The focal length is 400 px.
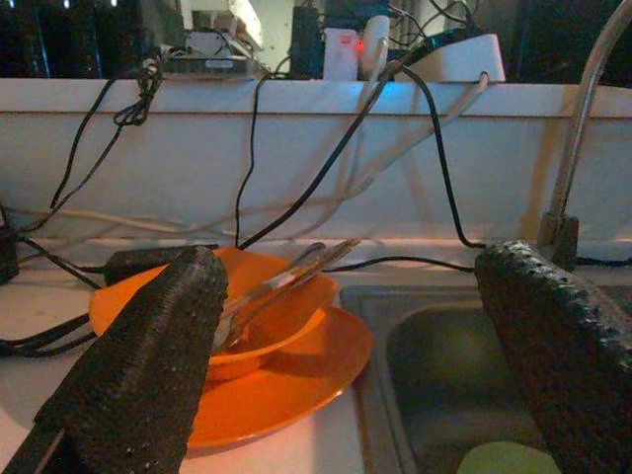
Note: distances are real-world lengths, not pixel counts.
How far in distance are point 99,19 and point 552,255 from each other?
61.1 centimetres

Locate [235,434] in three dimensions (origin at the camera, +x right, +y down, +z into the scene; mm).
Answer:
(-53, 130, 260)

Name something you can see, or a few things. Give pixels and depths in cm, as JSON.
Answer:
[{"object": "orange bowl", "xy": [267, 321], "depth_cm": 35.7}, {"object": "orange plate", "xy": [295, 380], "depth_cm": 31.9}]

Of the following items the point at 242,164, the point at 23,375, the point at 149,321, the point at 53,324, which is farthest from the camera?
the point at 242,164

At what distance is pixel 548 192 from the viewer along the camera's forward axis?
0.505 meters

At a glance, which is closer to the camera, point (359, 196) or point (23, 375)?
point (23, 375)

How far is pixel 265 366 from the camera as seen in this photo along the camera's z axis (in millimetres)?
335

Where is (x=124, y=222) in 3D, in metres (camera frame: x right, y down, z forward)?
(-0.243, -0.016, 0.504)

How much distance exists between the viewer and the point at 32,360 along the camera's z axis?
0.343 meters

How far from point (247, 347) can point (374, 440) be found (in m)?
0.129

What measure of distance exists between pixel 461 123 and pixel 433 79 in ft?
0.211

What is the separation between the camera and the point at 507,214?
0.514m

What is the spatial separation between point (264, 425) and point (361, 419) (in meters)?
0.071

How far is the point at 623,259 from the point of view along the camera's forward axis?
0.542m

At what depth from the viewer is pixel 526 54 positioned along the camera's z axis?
54.0cm

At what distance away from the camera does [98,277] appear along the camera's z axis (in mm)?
479

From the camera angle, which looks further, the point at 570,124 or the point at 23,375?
the point at 570,124

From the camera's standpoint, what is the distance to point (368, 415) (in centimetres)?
29.4
